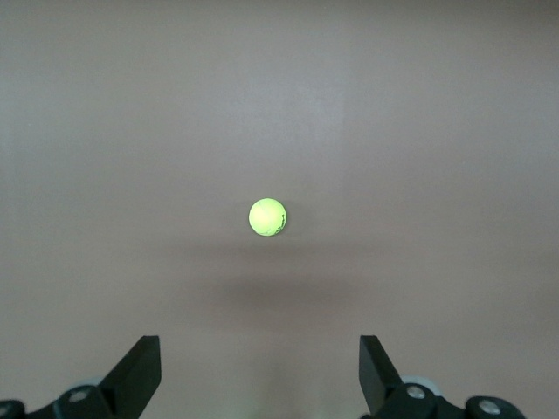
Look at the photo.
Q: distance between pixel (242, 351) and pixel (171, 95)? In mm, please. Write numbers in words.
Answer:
four hundred ninety-nine millimetres
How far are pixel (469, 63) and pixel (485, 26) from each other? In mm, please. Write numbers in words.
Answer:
sixty-three millimetres
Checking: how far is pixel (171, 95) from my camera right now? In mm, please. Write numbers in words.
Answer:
five hundred ninety-eight millimetres
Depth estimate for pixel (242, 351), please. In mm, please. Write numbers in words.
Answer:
six hundred sixty-three millimetres
